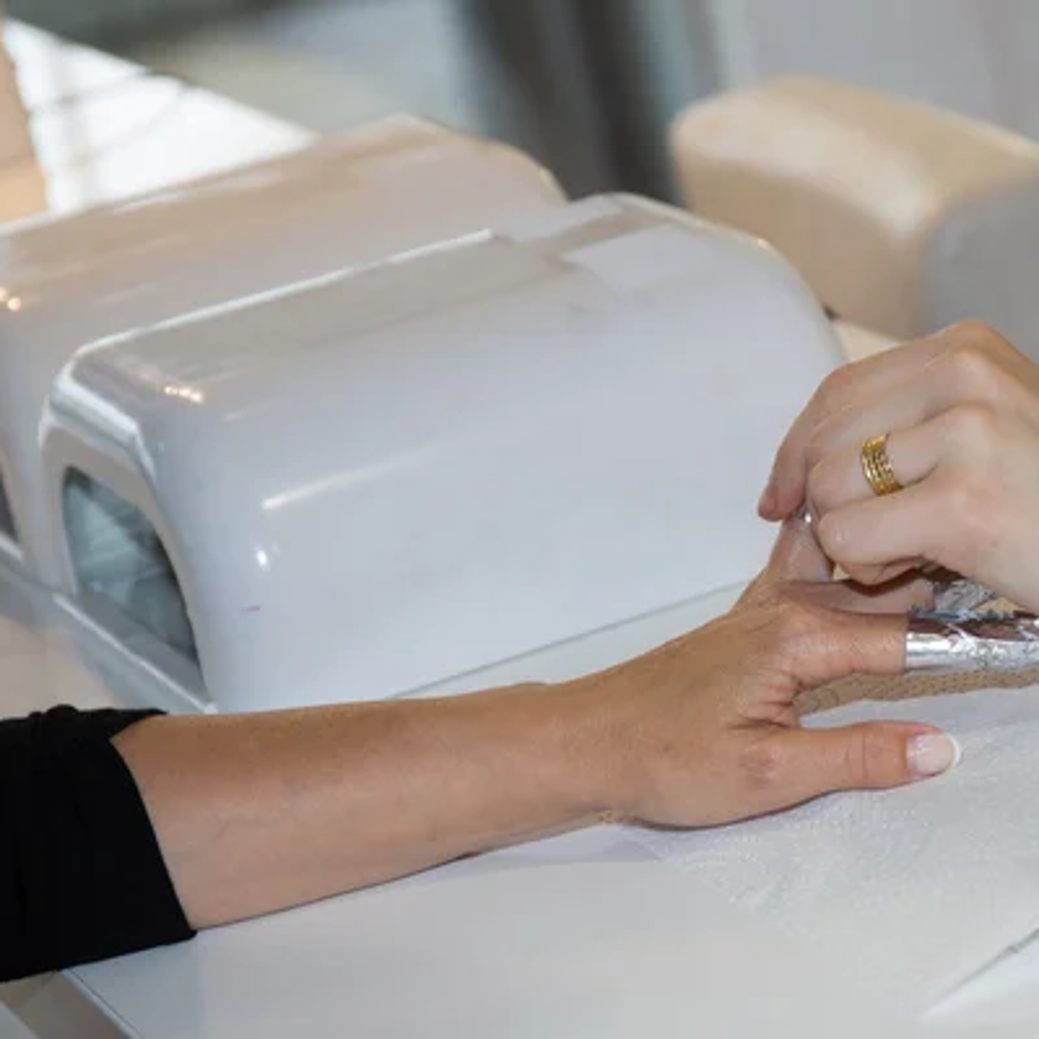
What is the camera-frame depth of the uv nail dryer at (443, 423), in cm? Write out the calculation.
Opposite edges: (75, 574), (840, 348)
Actual size across the view: about 29.8 cm
Size in the image = sqrt((840 - 75)^2 + (574 - 348)^2) = 798 px
Focal length: about 3700 px
Distance from the camera = focal length * actual size / size in the image = 3700 * 29.8 / 798 = 138.2 cm
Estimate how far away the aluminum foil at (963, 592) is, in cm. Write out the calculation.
Opposite edges: (931, 593), (997, 598)
Actual size across the view: about 2.2 cm
Size in the image = sqrt((997 - 931)^2 + (598 - 593)^2) = 66 px
Distance from the camera = focal length * actual size / size in the image = 3700 * 2.2 / 66 = 123.3 cm
